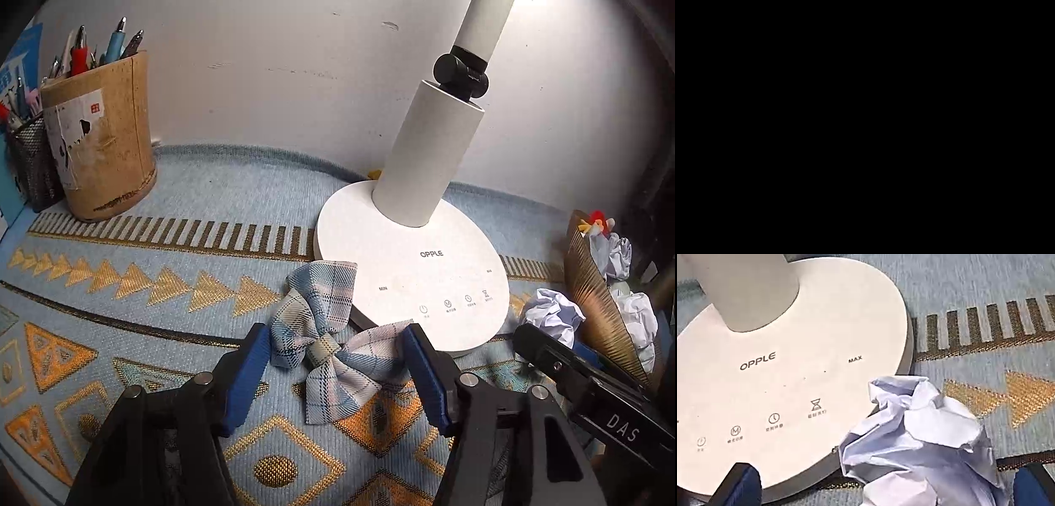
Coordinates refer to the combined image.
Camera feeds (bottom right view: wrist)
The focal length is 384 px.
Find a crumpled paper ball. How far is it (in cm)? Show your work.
Pixel: (929, 472)
Edges: (863, 488), (994, 456)
Apparent size = √((994 - 863)² + (488 - 456)²) = 135 px
Physical size ≈ 3.5 cm
Depth = focal length · physical size / apparent size = 384 · 3.5 / 135 = 10.0 cm
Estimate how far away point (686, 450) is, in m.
0.16
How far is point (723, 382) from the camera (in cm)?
18.4
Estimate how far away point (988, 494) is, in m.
0.10
